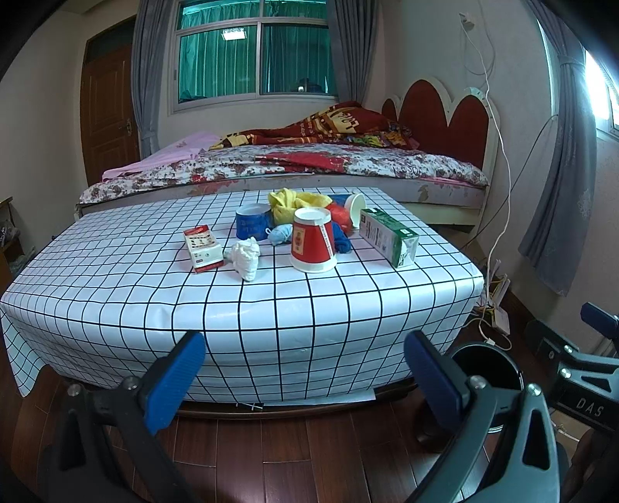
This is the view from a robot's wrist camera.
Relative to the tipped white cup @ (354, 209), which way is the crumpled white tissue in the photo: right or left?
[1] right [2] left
[2]
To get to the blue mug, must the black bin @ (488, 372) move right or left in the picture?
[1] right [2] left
[2]
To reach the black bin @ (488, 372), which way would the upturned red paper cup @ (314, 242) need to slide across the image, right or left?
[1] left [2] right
[2]
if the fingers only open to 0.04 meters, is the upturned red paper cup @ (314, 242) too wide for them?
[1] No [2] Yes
[2]
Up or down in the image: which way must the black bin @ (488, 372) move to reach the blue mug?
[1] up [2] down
[1]
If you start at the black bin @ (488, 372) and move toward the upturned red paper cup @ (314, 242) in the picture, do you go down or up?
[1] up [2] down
[1]
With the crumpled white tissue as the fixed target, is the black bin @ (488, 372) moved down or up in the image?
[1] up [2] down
[1]
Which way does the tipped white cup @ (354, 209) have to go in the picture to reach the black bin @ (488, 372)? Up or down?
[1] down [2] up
[1]
